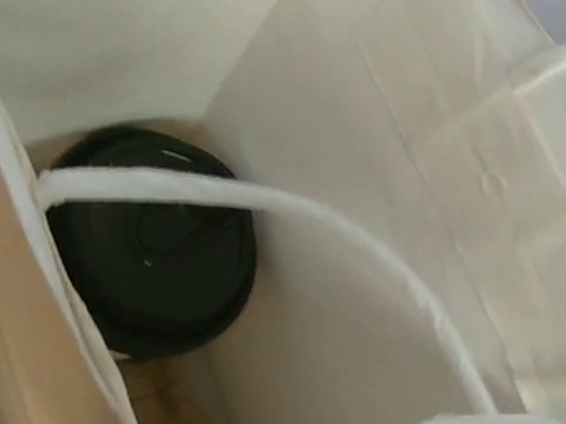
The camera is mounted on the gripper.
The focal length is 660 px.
| camera proximity point (34, 141) vs point (496, 391) | point (496, 391) |
| point (401, 136) distance from point (34, 141) | 0.134 meters |
| deeper of point (401, 136) and point (129, 71) | point (129, 71) |
| lens-to-point (134, 82) distance | 0.234 meters |
| camera depth of point (449, 309) | 0.193 meters |
| camera range to point (201, 176) | 0.244 meters |
| 3D distance between point (129, 71) and point (496, 391) | 0.155 meters |
